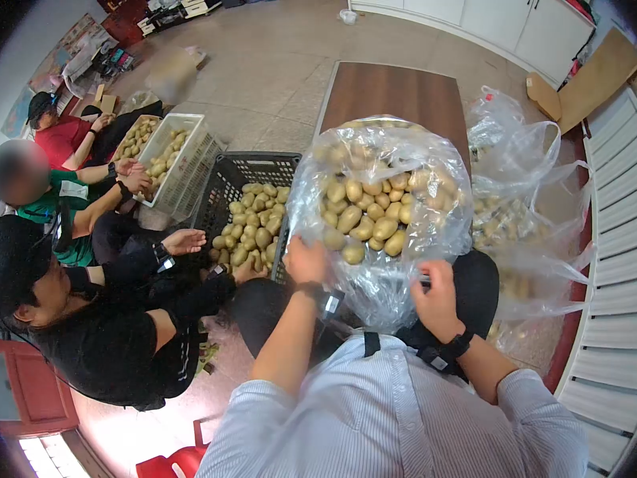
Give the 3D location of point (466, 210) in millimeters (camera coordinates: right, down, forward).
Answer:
(371, -73, 533)

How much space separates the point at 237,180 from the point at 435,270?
865 millimetres

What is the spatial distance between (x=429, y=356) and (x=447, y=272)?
0.555 feet

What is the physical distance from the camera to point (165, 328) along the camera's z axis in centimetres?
46.2

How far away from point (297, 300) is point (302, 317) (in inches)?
1.37

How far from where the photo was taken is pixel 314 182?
24.13 inches

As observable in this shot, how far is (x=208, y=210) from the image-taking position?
836 millimetres

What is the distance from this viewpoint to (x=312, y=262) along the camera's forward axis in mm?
518

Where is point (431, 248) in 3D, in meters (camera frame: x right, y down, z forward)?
(0.254, 0.021, 0.510)

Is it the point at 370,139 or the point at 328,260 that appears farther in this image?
the point at 328,260

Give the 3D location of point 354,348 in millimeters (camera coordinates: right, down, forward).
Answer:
(78, 240, 497)

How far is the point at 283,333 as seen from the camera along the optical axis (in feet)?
1.39

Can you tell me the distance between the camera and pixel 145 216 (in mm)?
1114

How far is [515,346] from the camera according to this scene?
741 millimetres

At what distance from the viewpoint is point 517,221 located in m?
0.69

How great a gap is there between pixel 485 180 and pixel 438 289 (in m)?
0.70

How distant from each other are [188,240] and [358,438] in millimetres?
703

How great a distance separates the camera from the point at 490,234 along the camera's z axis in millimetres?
766

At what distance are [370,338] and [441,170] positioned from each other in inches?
19.44
